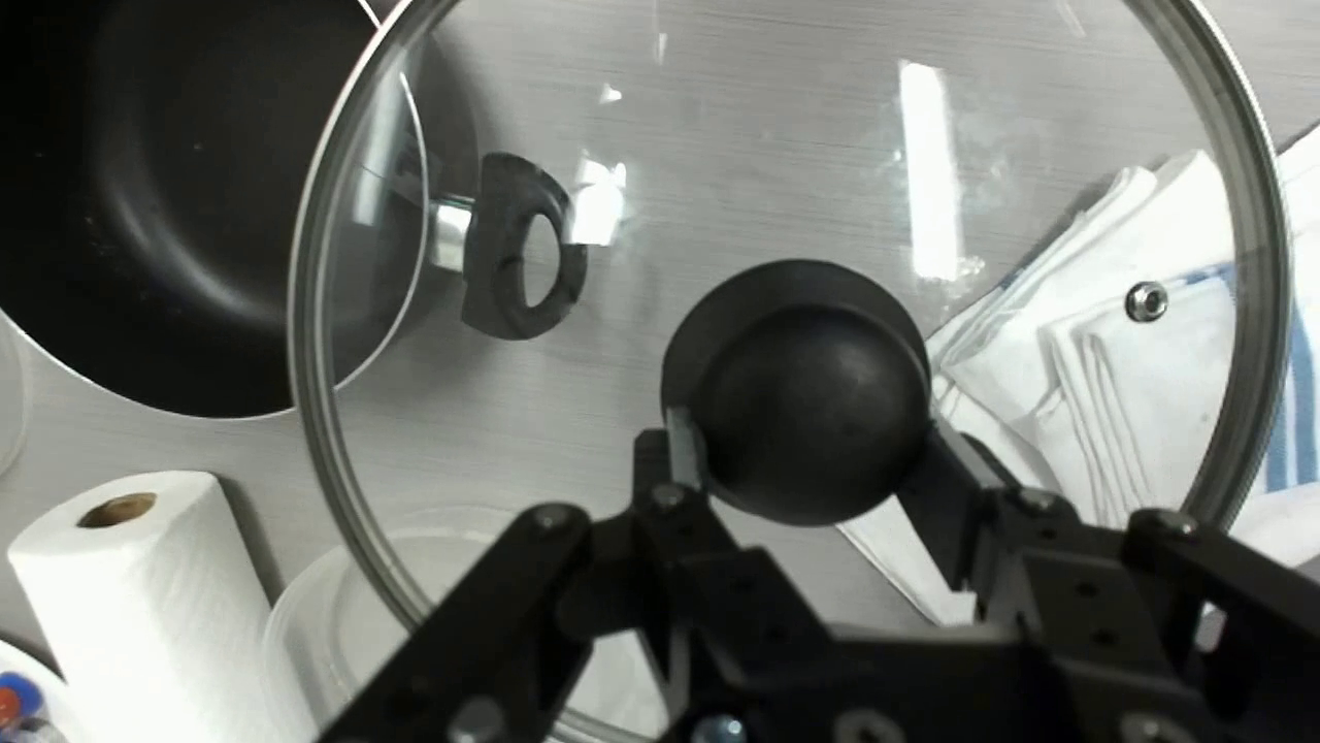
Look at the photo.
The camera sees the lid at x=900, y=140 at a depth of 40.2 cm.
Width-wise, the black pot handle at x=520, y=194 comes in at 5.6 cm.
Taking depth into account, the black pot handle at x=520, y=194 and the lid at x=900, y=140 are 20.9 cm apart.
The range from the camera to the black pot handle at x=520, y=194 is 32.2 cm.
